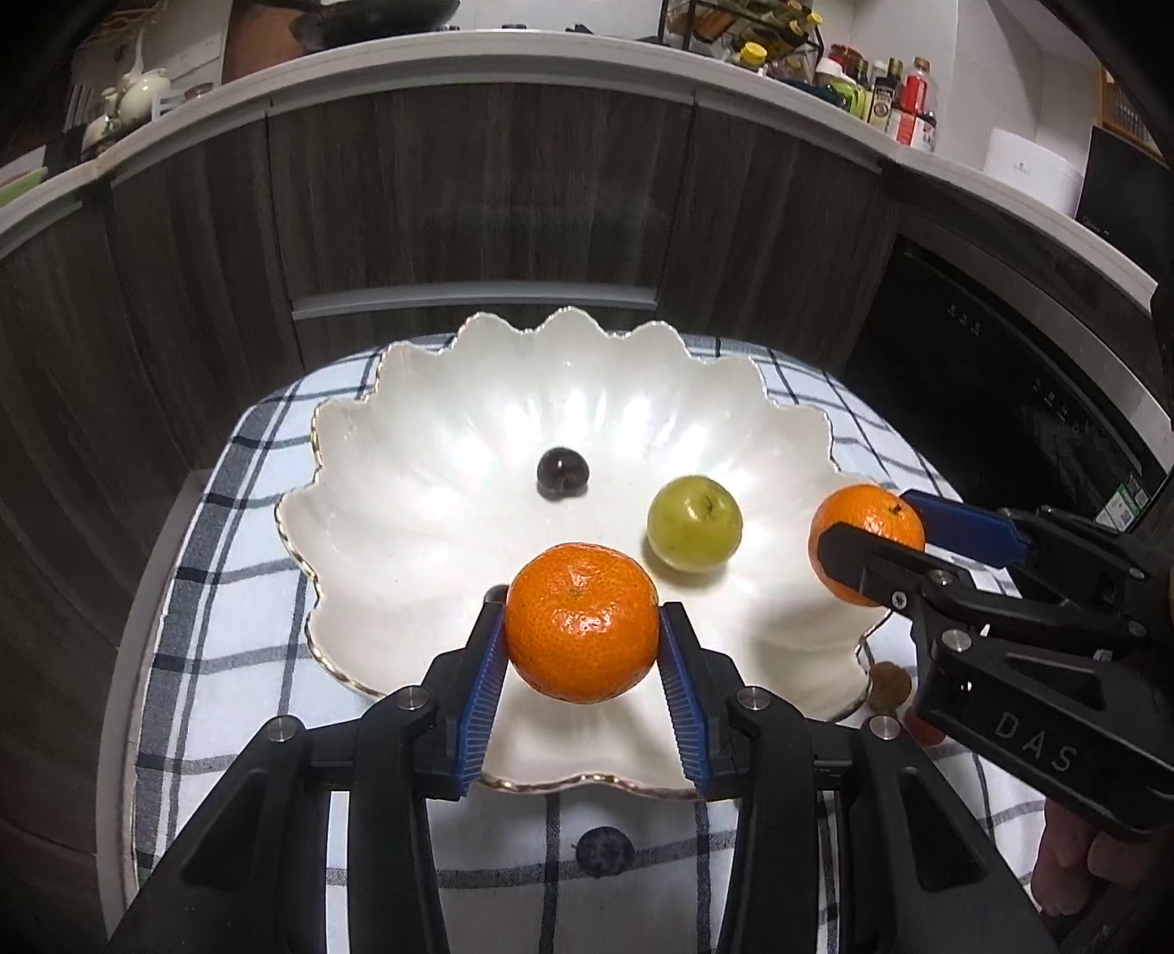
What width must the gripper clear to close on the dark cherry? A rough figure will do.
~3 cm
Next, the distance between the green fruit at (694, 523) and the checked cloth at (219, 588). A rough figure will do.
~25 cm
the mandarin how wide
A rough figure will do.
~4 cm
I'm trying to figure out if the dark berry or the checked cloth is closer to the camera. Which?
the dark berry
